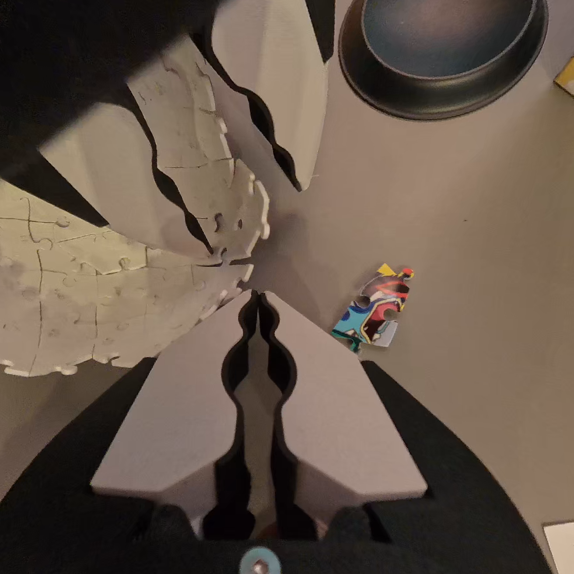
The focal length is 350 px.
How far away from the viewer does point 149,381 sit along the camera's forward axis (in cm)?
8.2

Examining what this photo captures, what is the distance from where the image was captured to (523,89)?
0.180m

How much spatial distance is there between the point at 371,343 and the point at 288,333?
63 mm

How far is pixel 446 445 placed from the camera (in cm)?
7.2

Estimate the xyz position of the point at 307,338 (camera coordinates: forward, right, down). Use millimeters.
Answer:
(104, 6, 16)

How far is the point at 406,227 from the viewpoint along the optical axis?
0.563ft

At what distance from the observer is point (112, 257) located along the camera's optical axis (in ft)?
0.539

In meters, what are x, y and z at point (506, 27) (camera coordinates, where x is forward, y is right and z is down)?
(0.175, 0.093, -0.109)

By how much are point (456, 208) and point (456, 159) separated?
24 mm

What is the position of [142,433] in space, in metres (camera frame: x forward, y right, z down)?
(0.068, -0.031, 0.031)

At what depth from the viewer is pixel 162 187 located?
120mm

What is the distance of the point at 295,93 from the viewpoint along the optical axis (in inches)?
4.69

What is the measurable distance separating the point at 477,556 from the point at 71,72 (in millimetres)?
81

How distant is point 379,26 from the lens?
18.5cm

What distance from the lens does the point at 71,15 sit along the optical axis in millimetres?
31
